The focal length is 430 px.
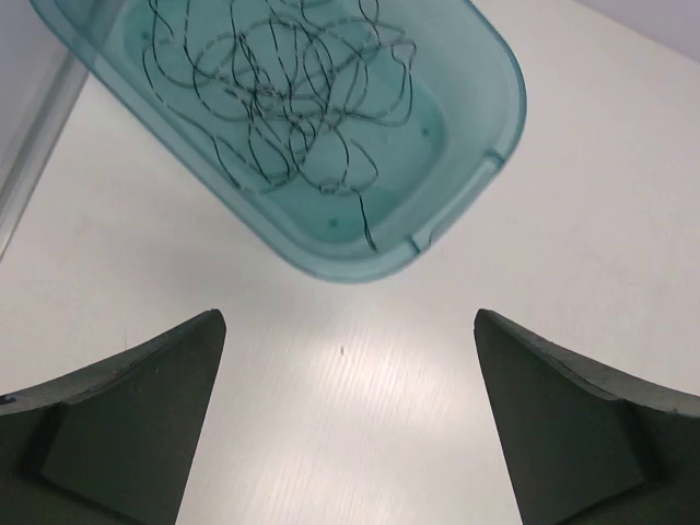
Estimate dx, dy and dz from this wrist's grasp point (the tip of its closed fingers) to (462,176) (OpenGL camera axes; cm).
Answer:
(9.1, 9.3, -20.1)

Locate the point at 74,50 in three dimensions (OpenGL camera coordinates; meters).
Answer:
(-0.193, 0.151, -0.294)

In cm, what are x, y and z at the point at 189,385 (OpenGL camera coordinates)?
(-4.6, -3.2, -11.9)

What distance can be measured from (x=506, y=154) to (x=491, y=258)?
0.113m

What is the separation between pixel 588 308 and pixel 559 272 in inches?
1.90

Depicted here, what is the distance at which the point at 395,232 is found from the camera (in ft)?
1.195

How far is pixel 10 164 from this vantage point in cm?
35.8

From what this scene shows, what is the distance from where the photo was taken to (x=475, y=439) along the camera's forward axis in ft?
1.319

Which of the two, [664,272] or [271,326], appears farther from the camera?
[664,272]

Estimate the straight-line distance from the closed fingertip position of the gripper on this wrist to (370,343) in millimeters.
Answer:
249

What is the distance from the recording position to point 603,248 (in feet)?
1.442

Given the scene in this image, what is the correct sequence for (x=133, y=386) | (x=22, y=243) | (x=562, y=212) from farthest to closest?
1. (x=562, y=212)
2. (x=22, y=243)
3. (x=133, y=386)

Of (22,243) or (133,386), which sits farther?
(22,243)

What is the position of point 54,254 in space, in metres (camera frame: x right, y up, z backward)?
(-0.250, 0.013, -0.356)

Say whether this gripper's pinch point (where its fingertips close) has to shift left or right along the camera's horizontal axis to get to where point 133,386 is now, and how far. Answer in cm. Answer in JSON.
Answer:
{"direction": "left", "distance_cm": 4.4}

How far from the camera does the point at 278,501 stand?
369 millimetres

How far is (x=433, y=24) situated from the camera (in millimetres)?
367

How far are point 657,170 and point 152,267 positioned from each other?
0.521 meters

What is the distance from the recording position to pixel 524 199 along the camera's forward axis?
429 mm

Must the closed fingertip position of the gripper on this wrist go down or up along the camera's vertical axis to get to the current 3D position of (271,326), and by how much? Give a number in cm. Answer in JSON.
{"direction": "down", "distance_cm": 3.3}

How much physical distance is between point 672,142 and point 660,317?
192 mm

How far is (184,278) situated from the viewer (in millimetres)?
371

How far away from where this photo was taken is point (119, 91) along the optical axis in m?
0.298

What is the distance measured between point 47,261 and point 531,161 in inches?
17.92

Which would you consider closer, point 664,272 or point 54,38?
point 54,38

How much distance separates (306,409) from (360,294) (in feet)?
0.369

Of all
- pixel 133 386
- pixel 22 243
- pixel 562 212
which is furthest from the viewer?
pixel 562 212
